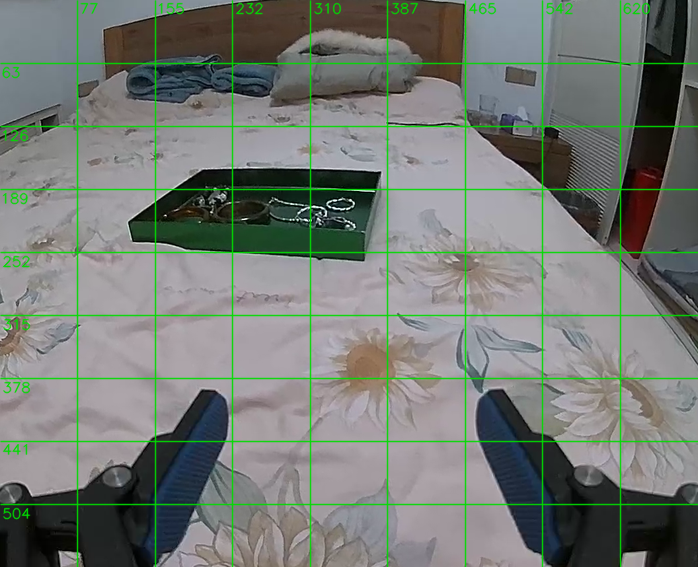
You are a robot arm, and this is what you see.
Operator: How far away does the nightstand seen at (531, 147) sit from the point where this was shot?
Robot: ~1.524 metres
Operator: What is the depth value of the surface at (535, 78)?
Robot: ~1.711 metres
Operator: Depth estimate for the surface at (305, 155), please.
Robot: ~0.798 metres
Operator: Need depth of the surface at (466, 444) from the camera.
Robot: ~0.231 metres
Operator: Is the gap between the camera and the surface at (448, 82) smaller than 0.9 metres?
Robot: no
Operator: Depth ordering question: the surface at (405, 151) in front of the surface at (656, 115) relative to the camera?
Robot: yes
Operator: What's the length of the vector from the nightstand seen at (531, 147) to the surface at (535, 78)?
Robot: ~0.527 metres
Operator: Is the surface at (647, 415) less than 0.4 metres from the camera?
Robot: yes
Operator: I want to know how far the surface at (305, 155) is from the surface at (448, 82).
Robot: ~1.074 metres
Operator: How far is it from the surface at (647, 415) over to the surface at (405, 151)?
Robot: ~0.732 metres
